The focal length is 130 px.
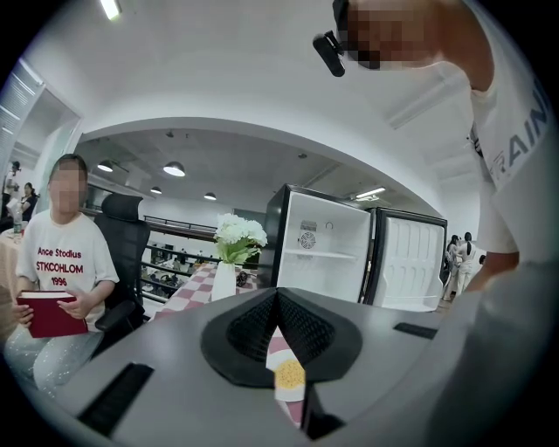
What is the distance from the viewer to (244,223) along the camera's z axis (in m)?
0.362

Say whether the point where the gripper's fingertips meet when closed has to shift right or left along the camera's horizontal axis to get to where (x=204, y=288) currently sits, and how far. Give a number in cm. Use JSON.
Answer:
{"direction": "left", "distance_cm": 35.4}

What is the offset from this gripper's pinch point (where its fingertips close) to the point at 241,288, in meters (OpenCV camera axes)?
(-0.199, 0.291, 0.538)

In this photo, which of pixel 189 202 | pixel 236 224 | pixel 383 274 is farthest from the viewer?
pixel 189 202

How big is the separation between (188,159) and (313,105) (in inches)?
140.69

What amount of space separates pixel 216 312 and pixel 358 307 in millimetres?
84

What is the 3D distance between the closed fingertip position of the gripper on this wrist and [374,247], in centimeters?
51.8

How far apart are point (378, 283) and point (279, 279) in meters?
0.405

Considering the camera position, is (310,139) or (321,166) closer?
(310,139)

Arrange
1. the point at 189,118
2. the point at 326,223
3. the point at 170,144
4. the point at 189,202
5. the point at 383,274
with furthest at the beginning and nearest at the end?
the point at 189,202, the point at 170,144, the point at 189,118, the point at 326,223, the point at 383,274

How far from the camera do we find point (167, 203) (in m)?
4.832

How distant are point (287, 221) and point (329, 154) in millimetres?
1522

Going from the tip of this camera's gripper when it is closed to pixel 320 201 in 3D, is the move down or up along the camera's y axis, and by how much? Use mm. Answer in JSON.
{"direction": "up", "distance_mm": 133}

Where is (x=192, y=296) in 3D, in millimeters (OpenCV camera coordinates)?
(-345, 296, 444)

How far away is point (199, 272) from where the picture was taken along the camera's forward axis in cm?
73.3

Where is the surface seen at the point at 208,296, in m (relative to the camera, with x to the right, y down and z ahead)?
(-0.294, 0.309, 0.483)

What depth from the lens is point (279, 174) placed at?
375.6cm

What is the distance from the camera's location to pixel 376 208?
475 mm

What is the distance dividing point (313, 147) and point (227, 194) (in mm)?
4560

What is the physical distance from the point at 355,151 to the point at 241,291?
198.4 centimetres

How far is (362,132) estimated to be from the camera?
60.96 inches

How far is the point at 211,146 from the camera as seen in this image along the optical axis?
268.6 centimetres

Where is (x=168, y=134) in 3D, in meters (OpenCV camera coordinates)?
(-2.524, -2.088, 2.163)

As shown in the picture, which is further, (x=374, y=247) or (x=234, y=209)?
(x=234, y=209)

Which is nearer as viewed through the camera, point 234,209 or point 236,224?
point 236,224

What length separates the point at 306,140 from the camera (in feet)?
4.394

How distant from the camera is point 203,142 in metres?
2.553
